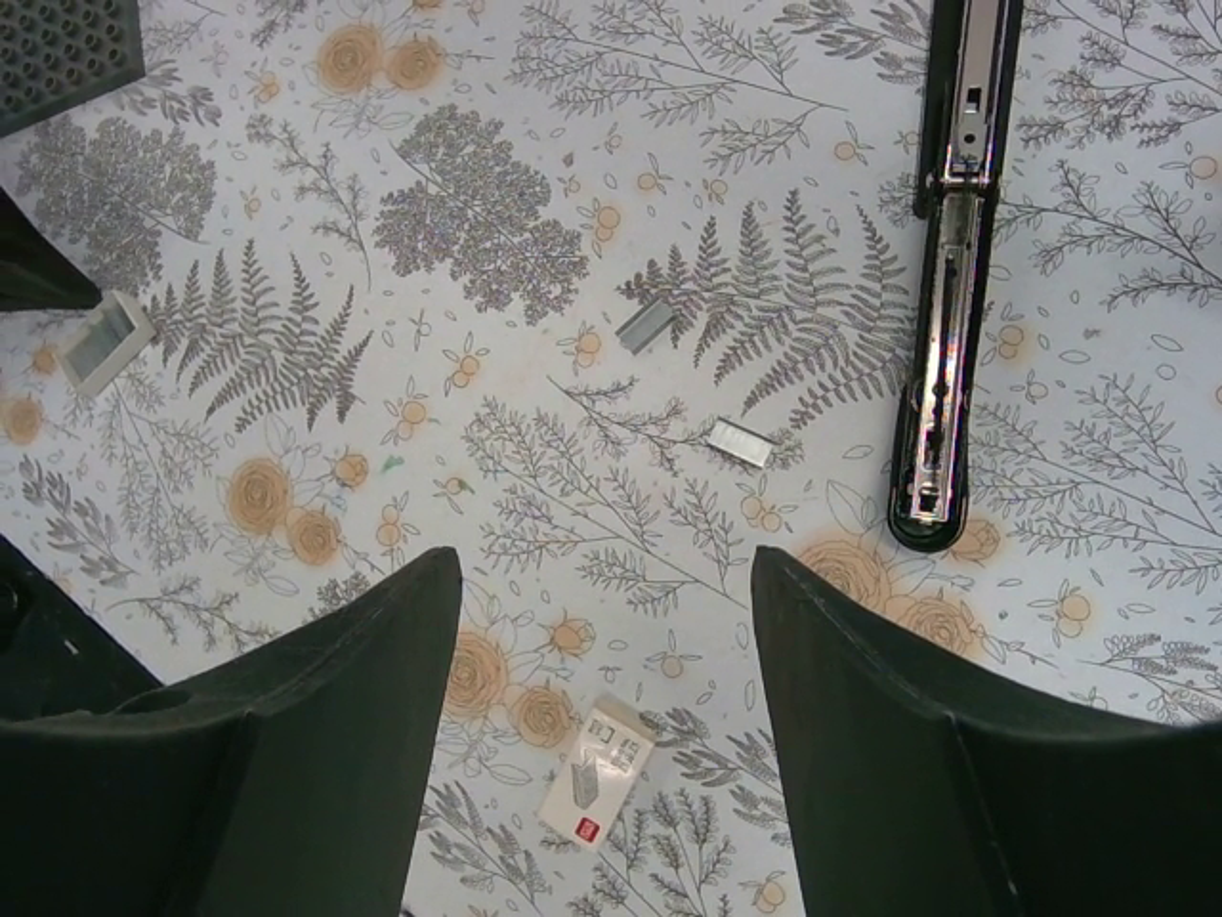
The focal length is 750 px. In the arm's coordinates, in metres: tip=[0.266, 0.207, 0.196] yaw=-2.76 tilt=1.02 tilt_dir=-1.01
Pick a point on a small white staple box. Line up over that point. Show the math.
Small white staple box: pixel (608, 753)
Going straight down, the gripper lands at: (724, 562)
Gap right in the picture ≈ -0.047 m
Gap up in the picture ≈ -0.080 m
Picture right, in the arm's axes = (cos(yaw), sin(yaw)) = (cos(-2.76), sin(-2.76)) = (-0.928, -0.372)
Picture up, in the arm's axes = (-sin(yaw), cos(yaw)) = (0.372, -0.928)
Move = gap right × picture right + gap up × picture up = -0.047 × (-0.928, -0.372) + (-0.080) × (0.372, -0.928) = (0.014, 0.092) m
New position = tip + move = (0.266, 0.207) + (0.014, 0.092) = (0.280, 0.299) m
Length of the move = √(0.014² + 0.092²) = 0.093 m
Lined up already (within 0.02 m)? 0.093 ≥ 0.02, so no
